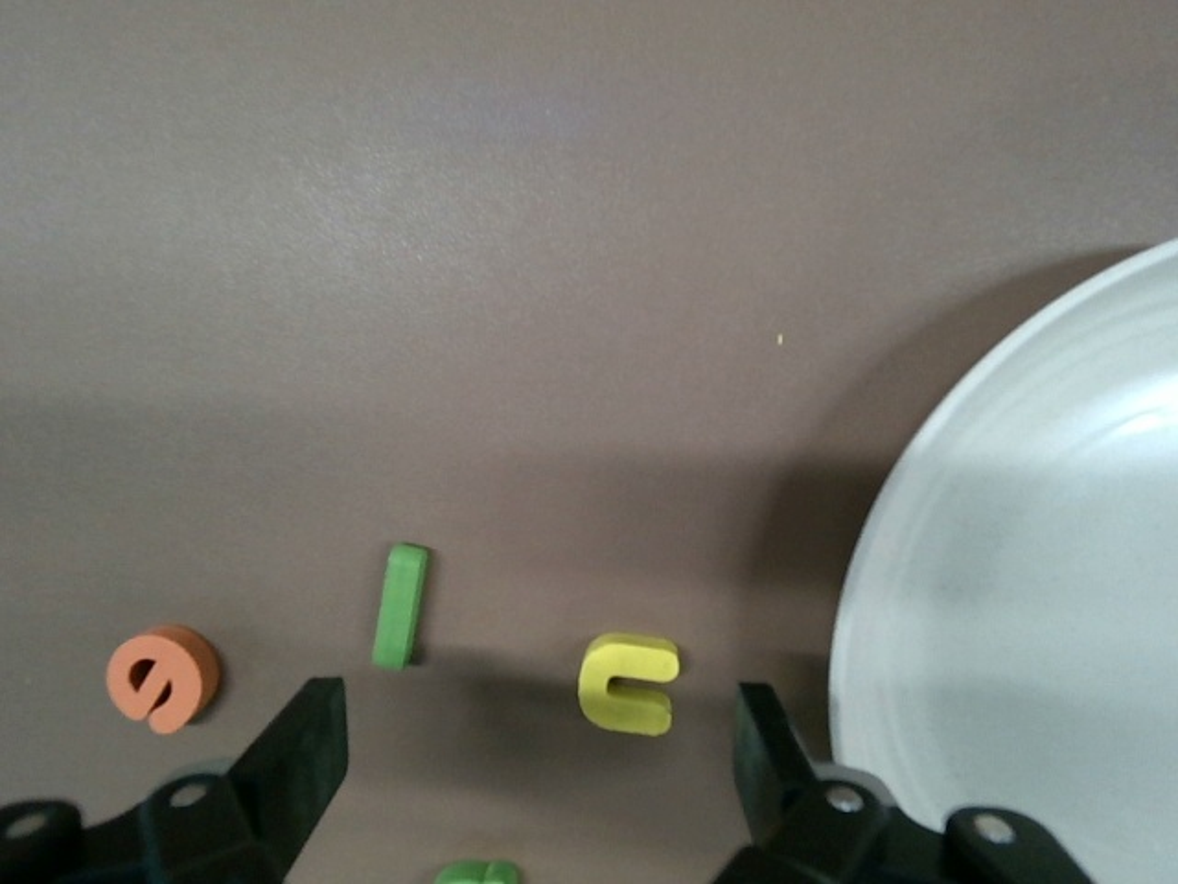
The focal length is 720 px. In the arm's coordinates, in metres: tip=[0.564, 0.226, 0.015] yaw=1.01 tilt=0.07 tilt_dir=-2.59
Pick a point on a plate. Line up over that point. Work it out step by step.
Plate: at (1004, 658)
Spot straight below the gripper: (556, 668)
Gap right in the image ~ 0.109 m
Gap up in the image ~ 0.007 m
Image right, in the arm's axes = (cos(yaw), sin(yaw)) = (cos(1.01), sin(1.01)) = (0.532, 0.847)
Image up, in the arm's axes = (-sin(yaw), cos(yaw)) = (-0.847, 0.532)
Move = gap right * image right + gap up * image up = 0.109 * (0.532, 0.847) + 0.007 * (-0.847, 0.532) = (0.052, 0.096) m
New position = tip + move = (0.564, 0.226) + (0.052, 0.096) = (0.616, 0.322) m
Length of the move = sqrt(0.052**2 + 0.096**2) = 0.109 m
Already lined up (within 0.02 m)? 0.109 >= 0.02, so no
